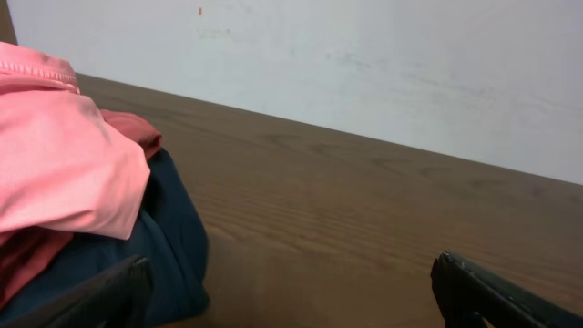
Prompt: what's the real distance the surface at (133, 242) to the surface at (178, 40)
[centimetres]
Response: I get 44.4 cm.

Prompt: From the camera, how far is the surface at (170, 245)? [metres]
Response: The surface at (170, 245) sits about 0.243 m away.

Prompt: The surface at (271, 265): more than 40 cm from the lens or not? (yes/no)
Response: No

